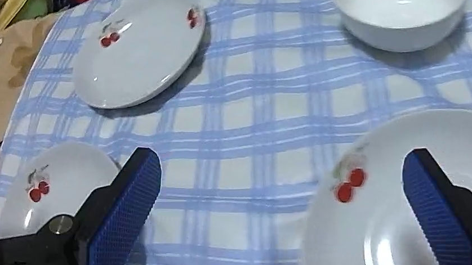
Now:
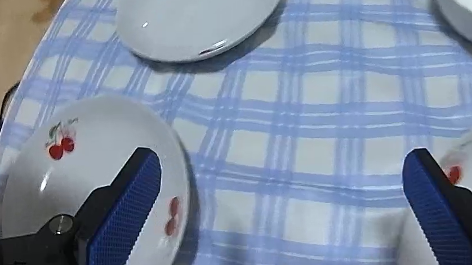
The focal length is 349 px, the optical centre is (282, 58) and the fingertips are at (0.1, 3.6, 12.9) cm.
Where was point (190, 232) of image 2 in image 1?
[137, 247]
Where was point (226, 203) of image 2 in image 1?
[163, 220]
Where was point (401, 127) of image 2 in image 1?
[308, 139]
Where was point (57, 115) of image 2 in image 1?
[33, 163]
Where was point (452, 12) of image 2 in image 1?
[352, 25]
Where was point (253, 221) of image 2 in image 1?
[183, 233]
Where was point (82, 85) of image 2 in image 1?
[51, 137]
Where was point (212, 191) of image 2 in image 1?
[153, 211]
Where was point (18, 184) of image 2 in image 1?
[7, 225]
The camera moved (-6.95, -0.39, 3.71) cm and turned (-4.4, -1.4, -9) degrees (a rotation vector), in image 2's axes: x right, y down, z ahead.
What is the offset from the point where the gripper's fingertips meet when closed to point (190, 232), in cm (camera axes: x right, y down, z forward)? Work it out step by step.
In image 1: (137, 247)
Lens distortion: too large to triangulate
Estimated depth ≈ 21.1 cm
Right of the camera ≈ -6.3 cm
Down from the camera ≈ 11.9 cm
Offset = (right, down, depth) - fingertips = (-6.3, 11.9, 21.1) - (0.1, 3.6, 12.9) = (-6.4, 8.3, 8.2) cm
Would the fingertips close on that exact spot? no
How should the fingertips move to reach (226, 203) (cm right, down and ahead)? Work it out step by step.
In image 1: (163, 220)
Lens distortion: too large to triangulate
Estimated depth ≈ 21.4 cm
Right of the camera ≈ -3.7 cm
Down from the camera ≈ 9.6 cm
Offset = (right, down, depth) - fingertips = (-3.7, 9.6, 21.4) - (0.1, 3.6, 12.9) = (-3.8, 6.0, 8.5) cm
Would the fingertips close on that exact spot? no
